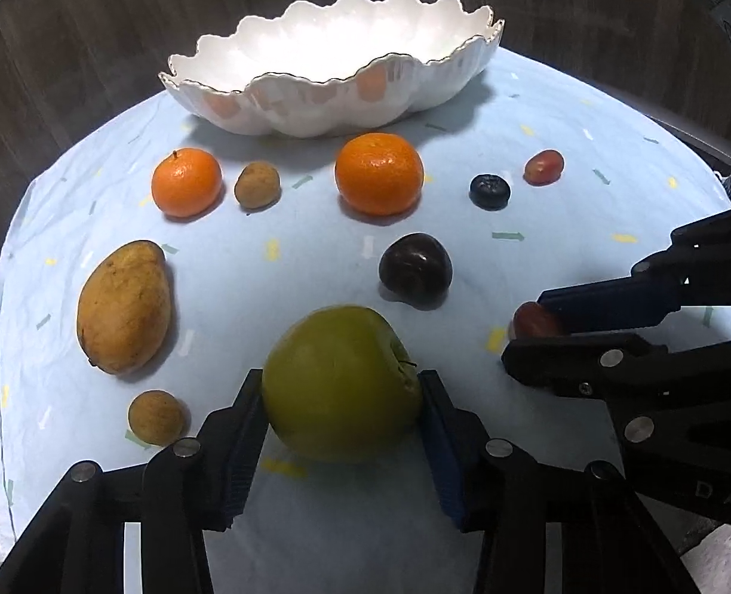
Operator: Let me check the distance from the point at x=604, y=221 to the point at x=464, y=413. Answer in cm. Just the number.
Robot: 14.6
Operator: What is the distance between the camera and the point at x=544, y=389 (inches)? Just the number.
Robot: 4.8
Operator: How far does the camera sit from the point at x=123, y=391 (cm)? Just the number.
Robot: 13.7
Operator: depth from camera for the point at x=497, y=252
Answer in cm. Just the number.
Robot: 16.2
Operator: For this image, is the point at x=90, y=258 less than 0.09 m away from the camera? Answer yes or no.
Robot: No.
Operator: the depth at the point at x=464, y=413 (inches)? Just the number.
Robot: 3.6
